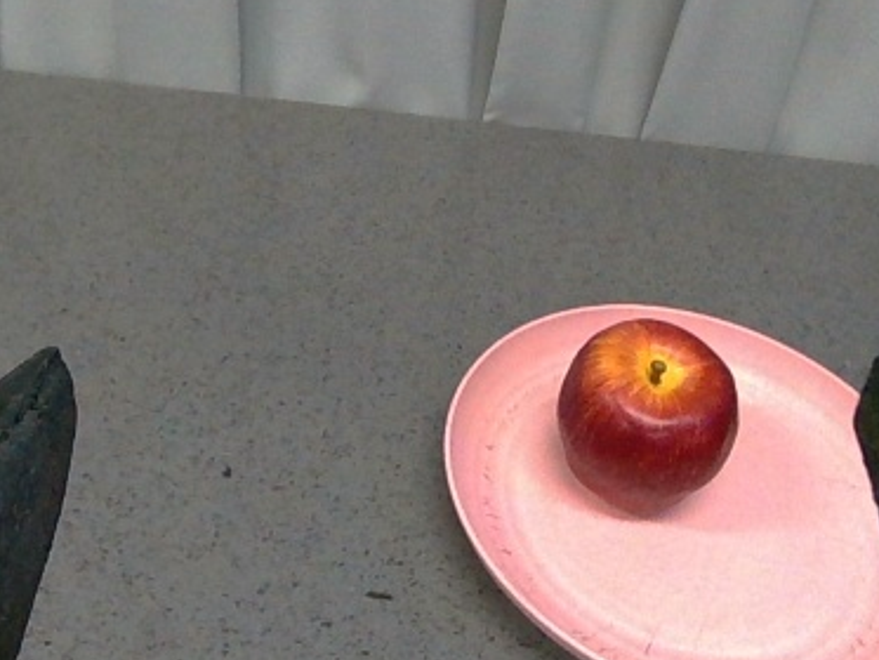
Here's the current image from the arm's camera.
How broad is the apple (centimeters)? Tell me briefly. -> For the apple, the width is 7.7 centimetres.
